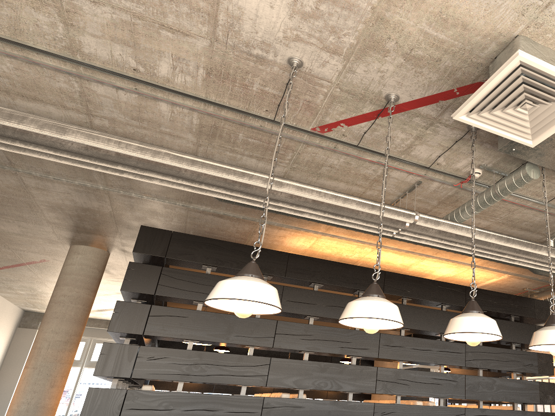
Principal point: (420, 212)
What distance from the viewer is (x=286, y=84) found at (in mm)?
3029

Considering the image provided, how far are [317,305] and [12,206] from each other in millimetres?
3727

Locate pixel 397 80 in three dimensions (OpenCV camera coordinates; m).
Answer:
(-0.15, -0.86, 2.95)

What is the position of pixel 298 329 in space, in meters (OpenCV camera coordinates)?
(-1.34, 1.29, 4.98)

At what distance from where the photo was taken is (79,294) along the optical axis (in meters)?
6.26

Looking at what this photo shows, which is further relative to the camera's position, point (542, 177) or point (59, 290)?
point (59, 290)

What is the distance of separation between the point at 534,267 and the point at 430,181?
1.87 m

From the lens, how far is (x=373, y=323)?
7.94ft

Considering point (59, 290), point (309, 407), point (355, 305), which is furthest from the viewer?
point (59, 290)

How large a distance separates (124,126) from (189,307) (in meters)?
5.60

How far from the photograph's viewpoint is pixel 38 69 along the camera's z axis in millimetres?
2991

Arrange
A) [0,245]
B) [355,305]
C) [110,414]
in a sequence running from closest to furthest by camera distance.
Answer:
[355,305], [110,414], [0,245]

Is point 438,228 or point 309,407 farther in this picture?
point 309,407

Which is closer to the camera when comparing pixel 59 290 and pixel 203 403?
pixel 203 403

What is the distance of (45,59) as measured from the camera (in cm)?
291

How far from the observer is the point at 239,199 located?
3881 mm

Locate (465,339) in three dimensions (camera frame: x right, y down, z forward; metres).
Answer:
(0.28, 0.77, 2.72)

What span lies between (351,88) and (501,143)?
1.11 m

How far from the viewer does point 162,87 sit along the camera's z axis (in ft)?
10.2

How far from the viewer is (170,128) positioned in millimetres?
3575

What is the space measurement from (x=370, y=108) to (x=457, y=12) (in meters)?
1.03

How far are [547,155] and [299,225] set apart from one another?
3221 mm

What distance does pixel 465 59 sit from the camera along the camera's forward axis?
2.74 metres
